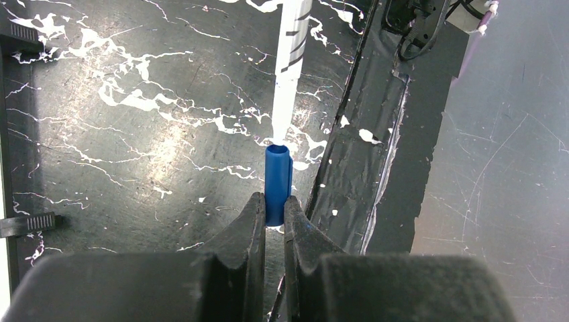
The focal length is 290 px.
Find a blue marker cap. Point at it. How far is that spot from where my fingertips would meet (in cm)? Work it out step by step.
Where the fingertips would meet: at (274, 198), depth ~ 14.9 cm
Blue marker cap: at (277, 153), depth ~ 12.7 cm
Ahead = object depth - fingertip depth = 12.7 - 14.9 = -2.2 cm
Right of the fingertips ~ 0.2 cm
Down from the fingertips ~ -2.2 cm
Total distance = sqrt(ahead**2 + right**2 + down**2) = sqrt((-2.2)**2 + 0.2**2 + (-2.2)**2) = 3.1 cm
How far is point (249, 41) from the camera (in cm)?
29.2
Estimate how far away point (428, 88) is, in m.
0.339
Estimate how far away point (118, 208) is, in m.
0.248
